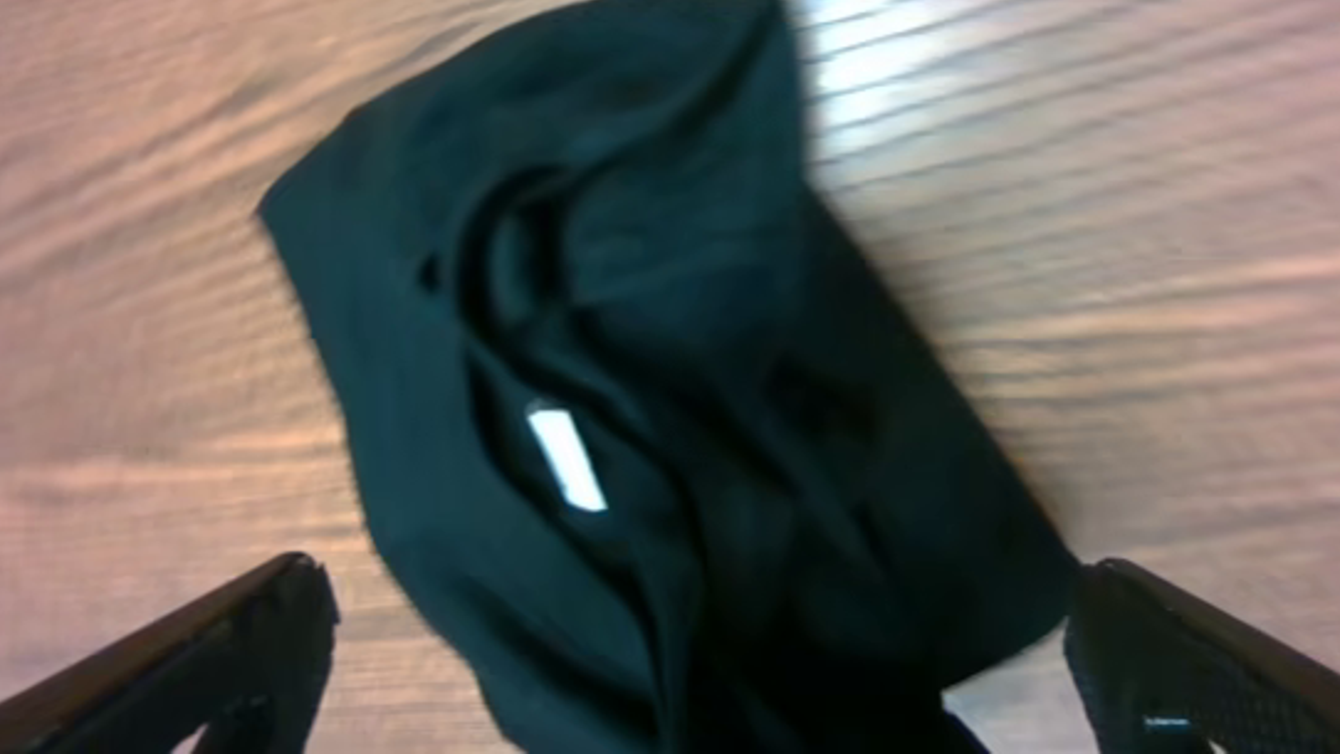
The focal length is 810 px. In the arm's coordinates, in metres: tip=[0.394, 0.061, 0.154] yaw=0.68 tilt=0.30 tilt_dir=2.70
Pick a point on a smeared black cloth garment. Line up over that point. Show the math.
Smeared black cloth garment: pixel (562, 243)
Going straight down, the gripper lands at: (768, 342)
Offset right in the image ≈ -0.064 m
Offset up in the image ≈ 0.030 m
Image right, in the arm's axes = (cos(yaw), sin(yaw)) = (cos(0.68), sin(0.68)) = (0.778, 0.629)
Image up, in the arm's axes = (-sin(yaw), cos(yaw)) = (-0.629, 0.778)
Move = offset right × image right + offset up × image up = -0.064 × (0.778, 0.629) + 0.030 × (-0.629, 0.778) = (-0.069, -0.017) m
Goal = tip + move = (0.394, 0.061) + (-0.069, -0.017) = (0.325, 0.044) m
Length of the move = √((-0.069)² + (-0.017)²) = 0.071 m
Lined up before the move (within 0.02 m)? 0.071 ≥ 0.02, so no
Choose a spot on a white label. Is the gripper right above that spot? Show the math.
White label: pixel (550, 421)
Going straight down, the gripper lands at: (768, 342)
Offset right in the image ≈ -0.065 m
Offset up in the image ≈ -0.025 m
Image right, in the arm's axes = (cos(yaw), sin(yaw)) = (cos(0.68), sin(0.68)) = (0.778, 0.629)
Image up, in the arm's axes = (-sin(yaw), cos(yaw)) = (-0.629, 0.778)
Move = offset right × image right + offset up × image up = -0.065 × (0.778, 0.629) + (-0.025) × (-0.629, 0.778) = (-0.035, -0.060) m
Goal = tip + move = (0.394, 0.061) + (-0.035, -0.060) = (0.359, 0.001) m
Length of the move = √((-0.035)² + (-0.060)²) = 0.069 m
Lined up (within 0.02 m)? 0.069 ≥ 0.02, so no
